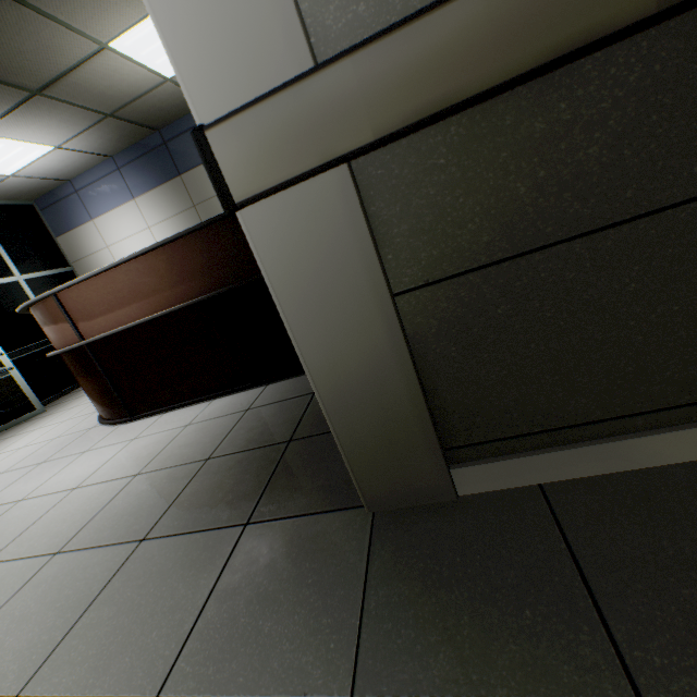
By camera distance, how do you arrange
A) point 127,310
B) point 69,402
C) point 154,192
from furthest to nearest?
point 154,192 > point 69,402 > point 127,310

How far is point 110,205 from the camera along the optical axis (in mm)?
6145

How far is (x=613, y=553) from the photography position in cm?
77

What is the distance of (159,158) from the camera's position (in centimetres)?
571

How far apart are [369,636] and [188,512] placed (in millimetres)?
1007

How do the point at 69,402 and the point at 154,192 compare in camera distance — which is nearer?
the point at 69,402

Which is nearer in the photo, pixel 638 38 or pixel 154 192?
pixel 638 38

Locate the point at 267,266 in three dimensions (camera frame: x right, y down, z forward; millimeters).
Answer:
(-204, -207, 877)

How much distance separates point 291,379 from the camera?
2.58 meters

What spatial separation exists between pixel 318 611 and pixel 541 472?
0.70m

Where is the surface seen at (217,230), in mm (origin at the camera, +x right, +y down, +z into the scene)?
(-863, -777, 2293)

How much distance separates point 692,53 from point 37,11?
4.45 m

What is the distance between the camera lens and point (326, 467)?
1.43m

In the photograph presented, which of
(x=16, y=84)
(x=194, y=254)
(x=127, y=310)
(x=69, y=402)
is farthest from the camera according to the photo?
(x=69, y=402)

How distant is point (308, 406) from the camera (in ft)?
6.66

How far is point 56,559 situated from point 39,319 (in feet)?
7.40

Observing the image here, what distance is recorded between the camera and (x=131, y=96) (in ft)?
14.4

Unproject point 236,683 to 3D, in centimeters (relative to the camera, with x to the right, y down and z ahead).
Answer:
(-25, 76, 80)

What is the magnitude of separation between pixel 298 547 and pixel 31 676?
2.73 feet

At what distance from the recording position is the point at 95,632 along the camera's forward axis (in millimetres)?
1073

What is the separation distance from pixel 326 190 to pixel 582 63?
543mm

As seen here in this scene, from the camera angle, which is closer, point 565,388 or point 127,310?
point 565,388

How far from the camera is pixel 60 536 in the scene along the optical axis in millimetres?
1680
